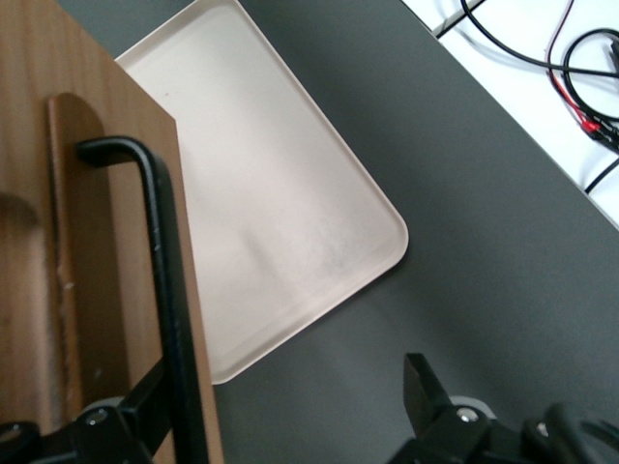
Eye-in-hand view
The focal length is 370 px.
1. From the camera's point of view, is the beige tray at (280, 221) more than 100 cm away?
nope
